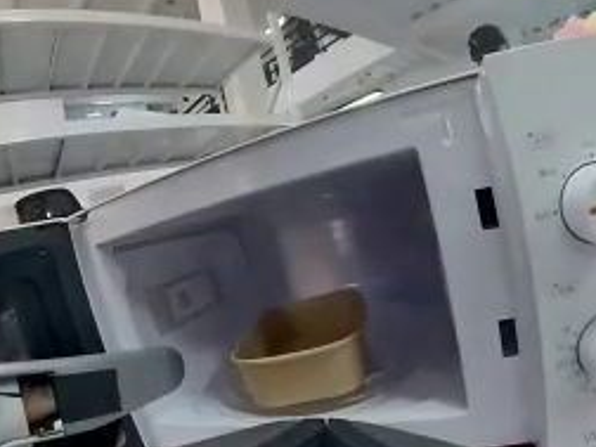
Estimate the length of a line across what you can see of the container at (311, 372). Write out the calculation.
True size ≈ 10.0 cm
Edge pixels: (240, 370), (363, 337)
Size in pixels = √((363 - 240)² + (370 - 337)²) = 127 px
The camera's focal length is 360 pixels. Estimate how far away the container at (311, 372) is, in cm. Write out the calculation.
Distance = focal length × true size / size in pixels = 360 × 10.0 / 127 = 28.3 cm
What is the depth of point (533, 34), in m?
3.739
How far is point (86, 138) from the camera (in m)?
1.050
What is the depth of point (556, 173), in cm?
15.0
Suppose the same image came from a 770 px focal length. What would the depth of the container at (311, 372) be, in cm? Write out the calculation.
Distance = focal length × true size / size in pixels = 770 × 10.0 / 127 = 60.6 cm
